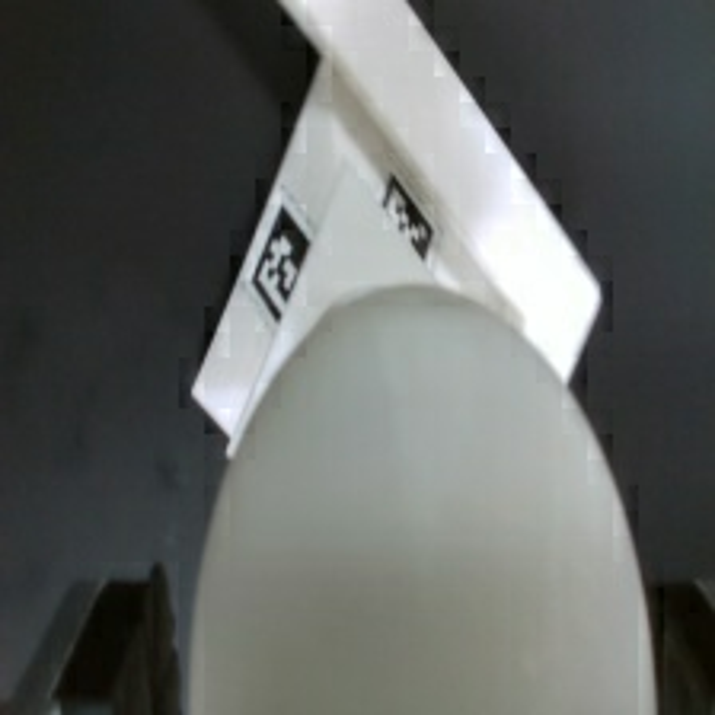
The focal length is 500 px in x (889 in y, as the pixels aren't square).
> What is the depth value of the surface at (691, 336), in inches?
~8.5in
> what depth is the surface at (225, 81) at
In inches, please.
~7.3in
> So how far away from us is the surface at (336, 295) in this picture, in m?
~0.134m
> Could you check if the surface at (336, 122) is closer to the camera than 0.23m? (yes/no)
yes
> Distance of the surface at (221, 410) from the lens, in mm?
~185mm
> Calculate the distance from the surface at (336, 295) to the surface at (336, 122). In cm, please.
~5.7cm
